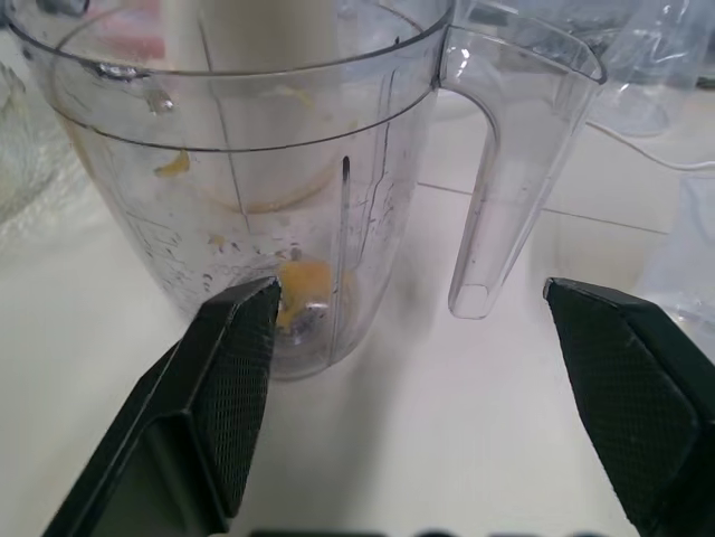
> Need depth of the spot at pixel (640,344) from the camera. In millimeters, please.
68 mm
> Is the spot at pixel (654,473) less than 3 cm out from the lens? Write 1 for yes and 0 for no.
0
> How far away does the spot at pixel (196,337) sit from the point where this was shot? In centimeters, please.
6.9 cm
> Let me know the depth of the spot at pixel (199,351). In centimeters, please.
6.6 cm
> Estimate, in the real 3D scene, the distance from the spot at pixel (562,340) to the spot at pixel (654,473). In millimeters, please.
34 mm
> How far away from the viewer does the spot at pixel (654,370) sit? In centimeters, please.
6.5 cm
